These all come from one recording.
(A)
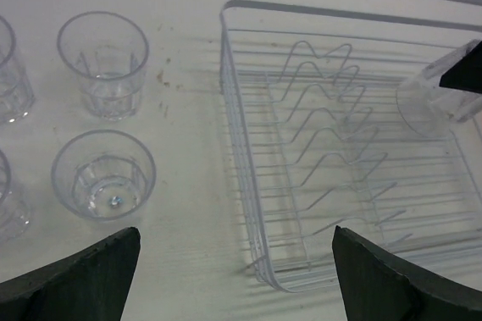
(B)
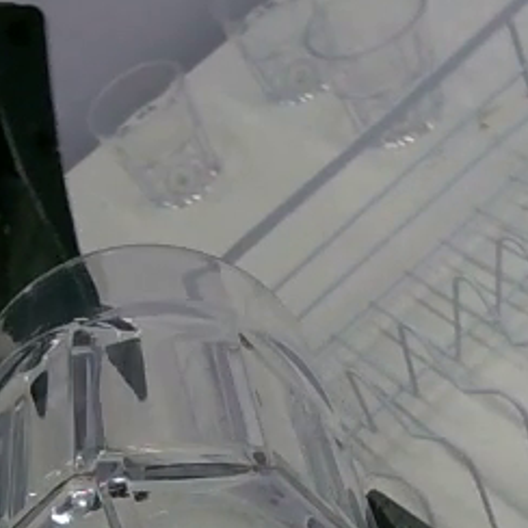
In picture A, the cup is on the left.
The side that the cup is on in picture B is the left.
